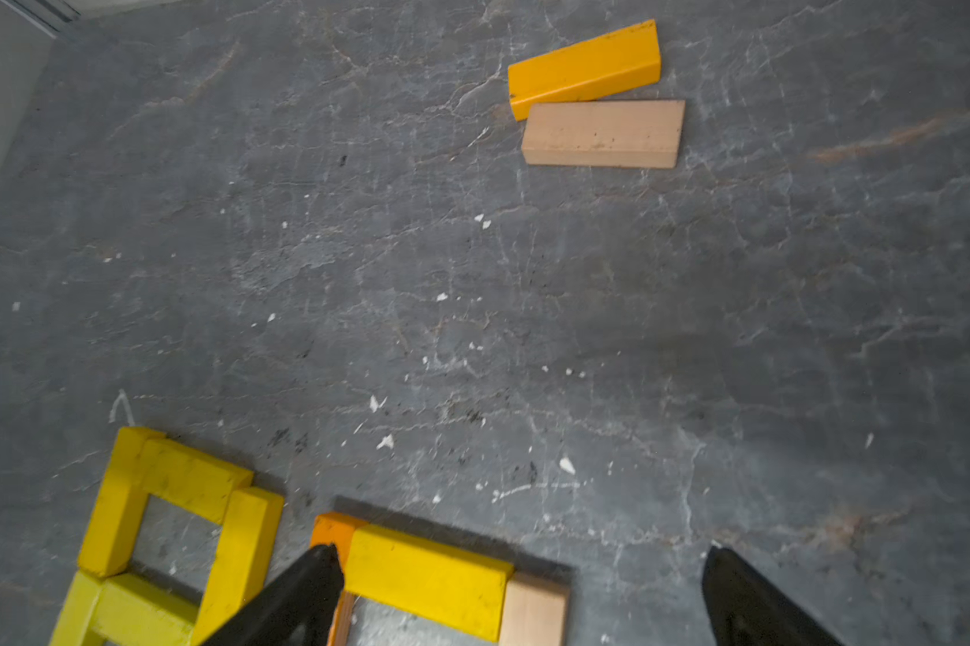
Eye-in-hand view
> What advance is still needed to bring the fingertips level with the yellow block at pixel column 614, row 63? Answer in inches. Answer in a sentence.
Moving straight along its axis, the tool tip reaches the level of the yellow block at pixel column 614, row 63 after 8.3 in.
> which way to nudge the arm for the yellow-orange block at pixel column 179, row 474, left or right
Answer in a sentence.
Horizontally, the yellow-orange block at pixel column 179, row 474 is offset from the gripper to the left.
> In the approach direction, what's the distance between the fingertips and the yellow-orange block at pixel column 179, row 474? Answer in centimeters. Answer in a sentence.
The fingertips would come level with the yellow-orange block at pixel column 179, row 474 after a forward move of 13.0 cm.
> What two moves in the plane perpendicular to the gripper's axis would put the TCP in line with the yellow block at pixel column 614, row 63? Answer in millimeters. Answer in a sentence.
The gripper should go 49 mm to the right and 124 mm up.
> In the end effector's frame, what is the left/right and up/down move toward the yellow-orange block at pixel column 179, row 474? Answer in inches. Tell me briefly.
Go 9.2 in to the left and 3.9 in down.
